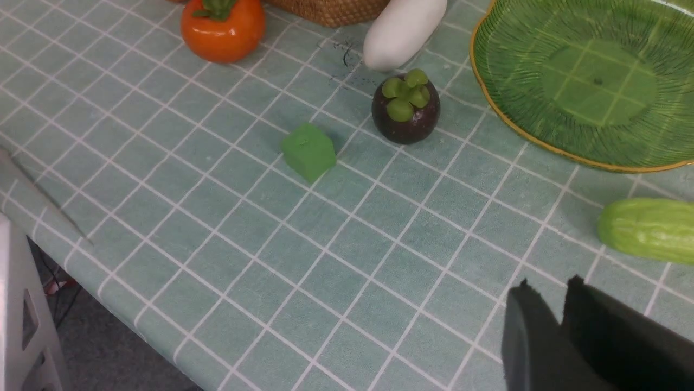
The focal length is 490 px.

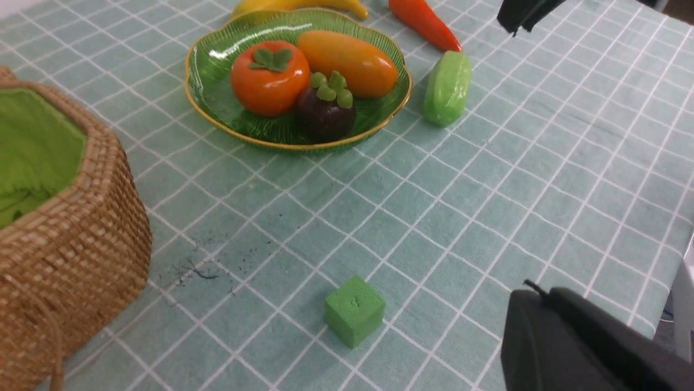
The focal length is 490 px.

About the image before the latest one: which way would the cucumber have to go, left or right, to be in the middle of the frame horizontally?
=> Left.
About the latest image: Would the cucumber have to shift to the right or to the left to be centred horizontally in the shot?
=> Left.
